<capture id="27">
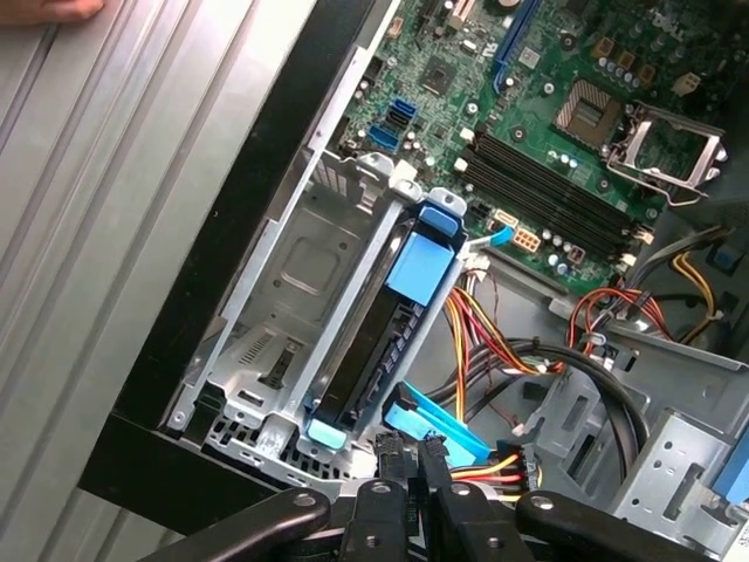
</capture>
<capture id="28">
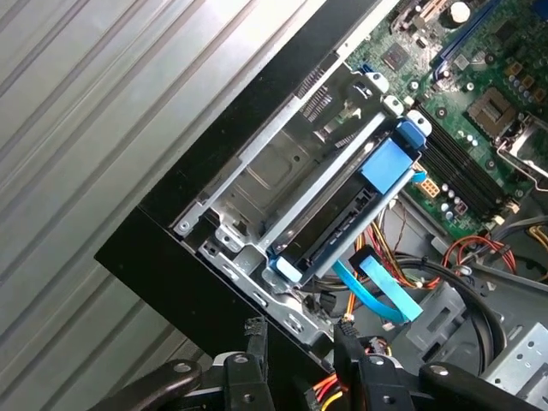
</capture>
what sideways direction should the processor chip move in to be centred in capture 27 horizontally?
left
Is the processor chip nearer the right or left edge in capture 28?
right
